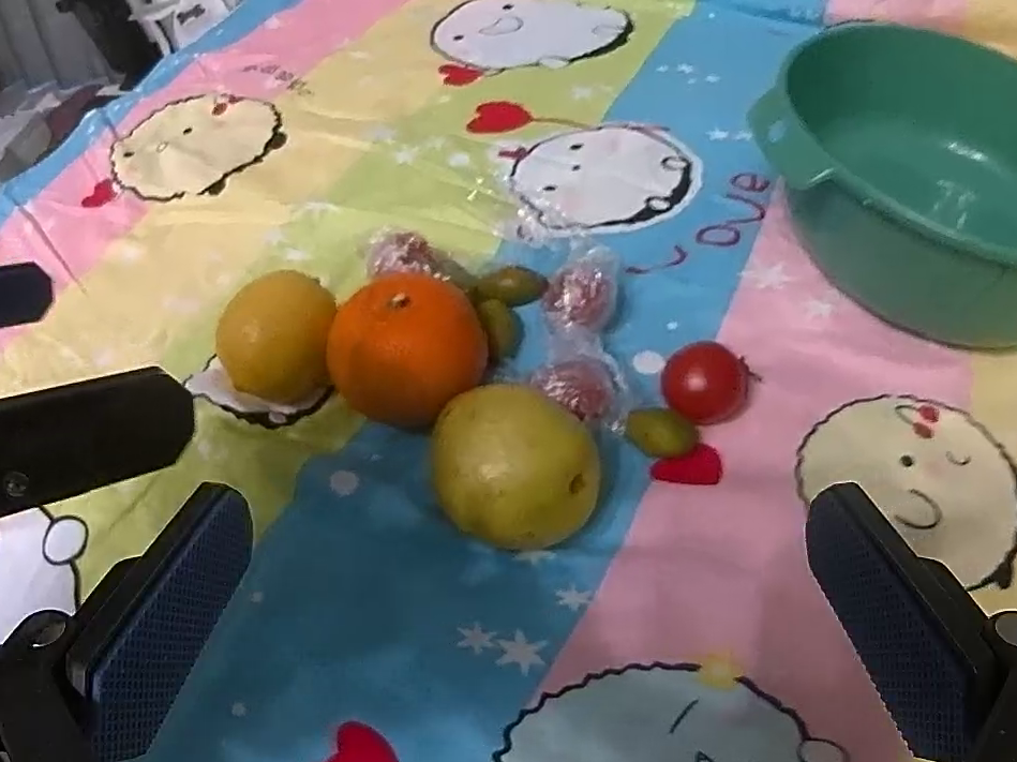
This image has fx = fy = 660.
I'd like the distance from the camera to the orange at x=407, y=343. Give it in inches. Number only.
9.6
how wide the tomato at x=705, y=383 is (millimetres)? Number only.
35
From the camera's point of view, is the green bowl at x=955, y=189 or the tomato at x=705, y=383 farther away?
green bowl
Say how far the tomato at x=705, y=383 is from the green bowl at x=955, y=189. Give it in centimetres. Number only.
23.2
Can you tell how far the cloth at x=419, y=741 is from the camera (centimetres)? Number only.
17.4
